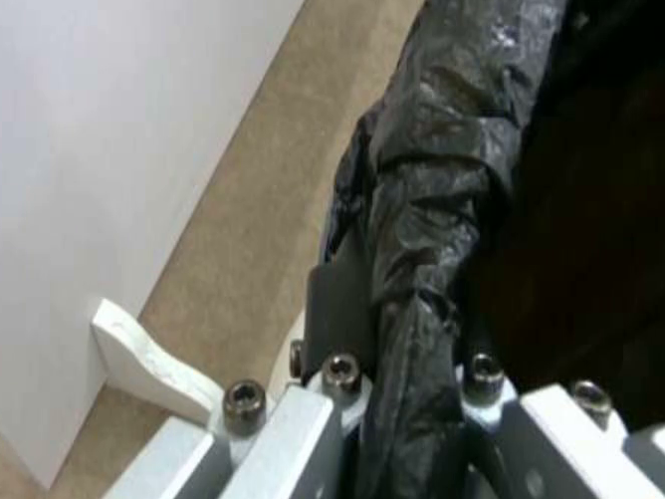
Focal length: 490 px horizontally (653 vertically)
[INFO] pixel (167, 363) depth: 509 mm
[INFO] pixel (52, 434) depth: 450 mm
[INFO] pixel (249, 43) distance to camera: 694 mm
[INFO] farther from camera (pixel (48, 425) vs pixel (38, 223)): pixel (48, 425)
[INFO] pixel (75, 253) depth value: 415 mm
[INFO] depth reading for pixel (51, 374): 424 mm
